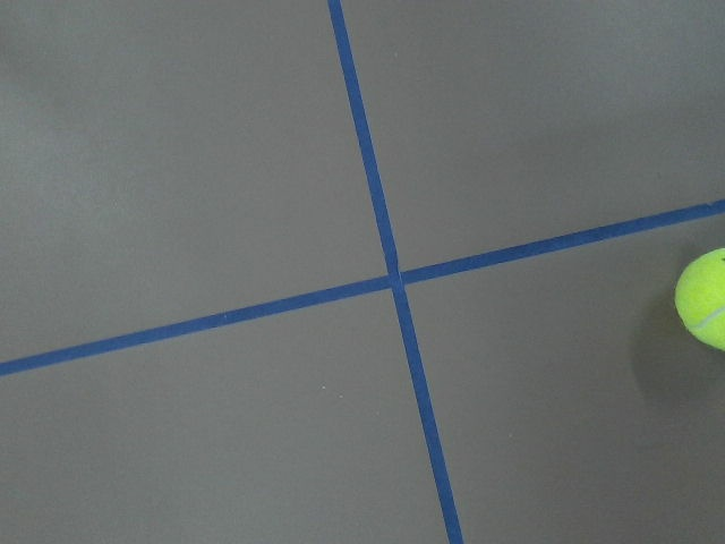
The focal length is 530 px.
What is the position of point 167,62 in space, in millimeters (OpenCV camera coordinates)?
(-157, -170, 423)

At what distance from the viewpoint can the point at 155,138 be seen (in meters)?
0.418

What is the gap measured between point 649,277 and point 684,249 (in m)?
0.032

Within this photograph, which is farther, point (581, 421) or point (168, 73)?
point (168, 73)

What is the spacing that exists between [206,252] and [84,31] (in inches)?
8.42

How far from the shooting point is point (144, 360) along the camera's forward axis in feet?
1.318

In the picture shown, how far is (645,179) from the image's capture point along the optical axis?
15.22 inches

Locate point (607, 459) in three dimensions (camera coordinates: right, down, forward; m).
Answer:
(0.173, 0.131, 0.371)

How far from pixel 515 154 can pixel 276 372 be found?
9.55 inches

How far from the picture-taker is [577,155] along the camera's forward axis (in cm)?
39.2

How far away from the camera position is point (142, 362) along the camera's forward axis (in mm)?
402

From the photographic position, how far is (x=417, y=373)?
0.386 metres

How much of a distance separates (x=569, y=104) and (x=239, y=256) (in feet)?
0.902

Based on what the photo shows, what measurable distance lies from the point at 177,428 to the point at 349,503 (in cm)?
14.0

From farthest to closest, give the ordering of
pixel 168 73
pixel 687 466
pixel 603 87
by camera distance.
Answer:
pixel 168 73, pixel 603 87, pixel 687 466

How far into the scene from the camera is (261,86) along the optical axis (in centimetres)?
41.5

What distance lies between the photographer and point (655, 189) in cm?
38.5

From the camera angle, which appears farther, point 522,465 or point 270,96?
point 270,96

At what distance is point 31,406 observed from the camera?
0.405m

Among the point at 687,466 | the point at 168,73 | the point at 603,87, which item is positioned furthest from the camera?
the point at 168,73

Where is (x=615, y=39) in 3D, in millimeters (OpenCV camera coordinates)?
(192, -178, 397)

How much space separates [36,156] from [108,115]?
0.067 metres

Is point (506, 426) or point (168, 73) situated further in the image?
point (168, 73)
